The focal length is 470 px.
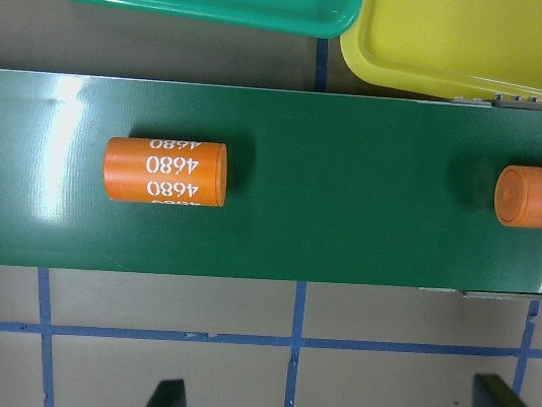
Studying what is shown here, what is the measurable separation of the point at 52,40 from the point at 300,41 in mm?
211

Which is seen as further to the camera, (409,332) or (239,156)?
(409,332)

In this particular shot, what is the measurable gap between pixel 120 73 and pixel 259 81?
12.0cm

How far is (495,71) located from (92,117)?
0.34m

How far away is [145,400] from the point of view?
0.48m

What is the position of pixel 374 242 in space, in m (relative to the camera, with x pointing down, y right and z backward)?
(0.031, 0.082, -0.374)

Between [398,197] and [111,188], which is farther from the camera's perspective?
[398,197]

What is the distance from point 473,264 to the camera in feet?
1.24

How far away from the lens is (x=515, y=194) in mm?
339

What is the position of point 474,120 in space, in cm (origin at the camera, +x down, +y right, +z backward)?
(-6.4, 15.6, -35.7)

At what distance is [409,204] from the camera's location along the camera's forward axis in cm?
36.9

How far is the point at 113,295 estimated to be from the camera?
0.46m

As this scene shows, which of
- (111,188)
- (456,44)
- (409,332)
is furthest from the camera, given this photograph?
(409,332)

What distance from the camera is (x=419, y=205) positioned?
369 millimetres

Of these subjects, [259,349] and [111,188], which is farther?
[259,349]

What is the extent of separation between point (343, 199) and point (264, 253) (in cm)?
7.6

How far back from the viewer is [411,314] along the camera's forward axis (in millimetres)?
463

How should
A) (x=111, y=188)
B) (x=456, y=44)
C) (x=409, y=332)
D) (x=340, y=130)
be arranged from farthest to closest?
(x=409, y=332) → (x=456, y=44) → (x=340, y=130) → (x=111, y=188)

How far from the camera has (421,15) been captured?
0.40 m

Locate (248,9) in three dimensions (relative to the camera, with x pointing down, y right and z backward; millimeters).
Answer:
(-156, -18, -386)

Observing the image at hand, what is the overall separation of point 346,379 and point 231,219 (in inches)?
8.90

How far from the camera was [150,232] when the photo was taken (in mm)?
375

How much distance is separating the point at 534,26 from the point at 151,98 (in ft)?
1.08
